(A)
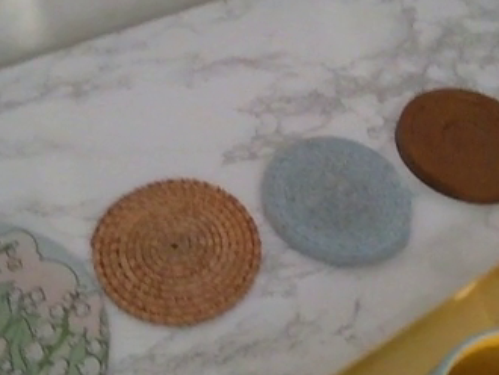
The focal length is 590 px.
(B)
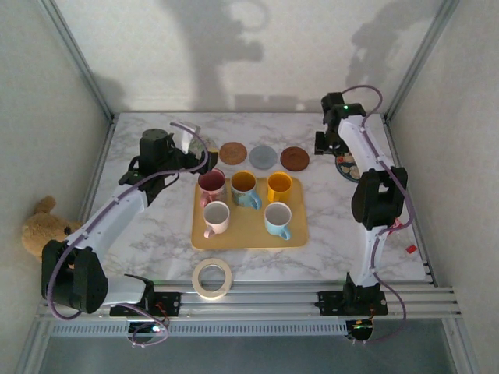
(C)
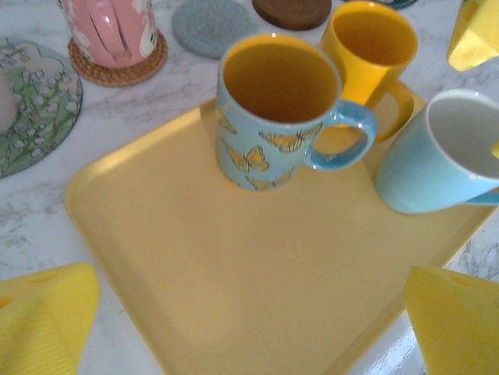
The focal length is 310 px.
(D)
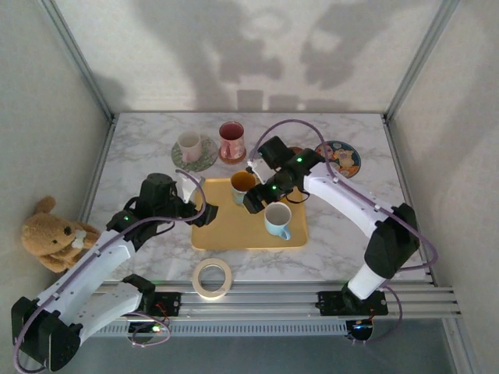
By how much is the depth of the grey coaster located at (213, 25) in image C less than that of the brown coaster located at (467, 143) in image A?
7.0 cm
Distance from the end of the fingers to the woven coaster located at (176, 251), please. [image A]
28.5 cm
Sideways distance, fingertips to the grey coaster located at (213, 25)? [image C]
left: 5.1 cm
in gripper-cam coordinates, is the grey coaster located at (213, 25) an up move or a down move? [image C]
up
